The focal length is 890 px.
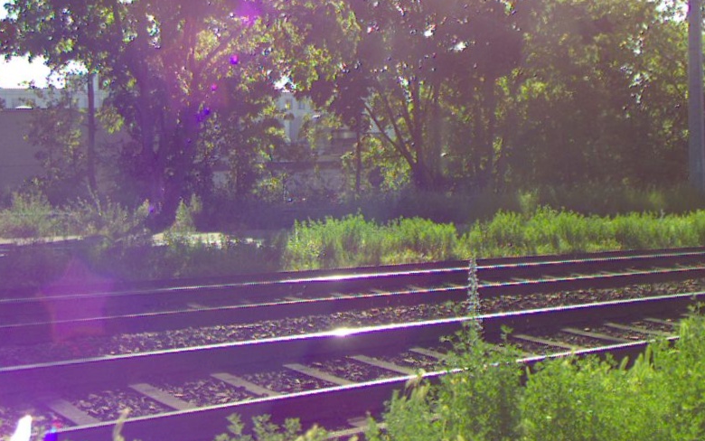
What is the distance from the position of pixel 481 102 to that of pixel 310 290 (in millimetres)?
26588

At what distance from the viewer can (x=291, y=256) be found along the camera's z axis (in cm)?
1247

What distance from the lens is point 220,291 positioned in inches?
408

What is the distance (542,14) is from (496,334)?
28.4 meters

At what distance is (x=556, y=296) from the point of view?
33.7 ft

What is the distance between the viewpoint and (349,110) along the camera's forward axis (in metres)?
31.4

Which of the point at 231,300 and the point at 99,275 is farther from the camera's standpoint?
the point at 99,275

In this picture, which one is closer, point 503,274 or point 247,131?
point 503,274

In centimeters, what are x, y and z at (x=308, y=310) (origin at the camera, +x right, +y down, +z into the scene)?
(-43, 80, 839)

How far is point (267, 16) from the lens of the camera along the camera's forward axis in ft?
66.5

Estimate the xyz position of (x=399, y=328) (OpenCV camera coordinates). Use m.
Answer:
(0.37, 0.89, 8.03)

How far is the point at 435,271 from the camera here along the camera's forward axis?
12728 millimetres

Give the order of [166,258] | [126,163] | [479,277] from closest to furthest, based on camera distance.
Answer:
[166,258] < [479,277] < [126,163]

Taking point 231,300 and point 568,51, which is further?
point 568,51

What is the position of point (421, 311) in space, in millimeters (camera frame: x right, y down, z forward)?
(630, 834, 9018)

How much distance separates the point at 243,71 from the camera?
20.5 meters

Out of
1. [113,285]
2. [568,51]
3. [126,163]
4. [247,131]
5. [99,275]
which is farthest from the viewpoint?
[568,51]

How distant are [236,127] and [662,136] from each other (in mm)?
31728

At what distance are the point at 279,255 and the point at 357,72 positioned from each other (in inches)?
788

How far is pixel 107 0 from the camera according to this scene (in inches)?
640

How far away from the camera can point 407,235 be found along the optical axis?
570 inches

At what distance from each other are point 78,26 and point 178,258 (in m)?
8.73

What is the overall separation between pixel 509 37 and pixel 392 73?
395 centimetres
